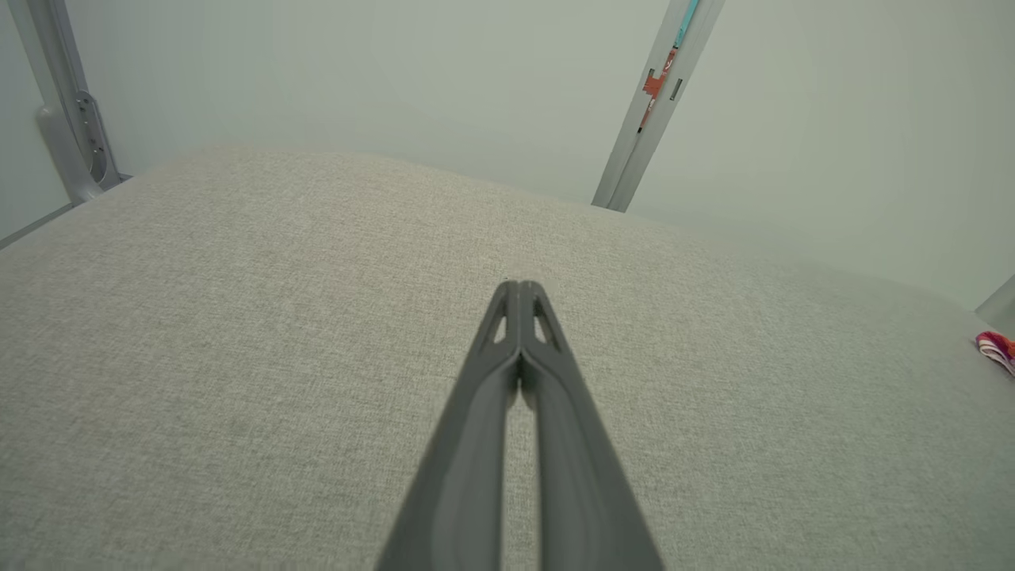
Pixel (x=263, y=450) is 0.000 meters above the work surface.
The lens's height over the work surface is 0.180 meters.
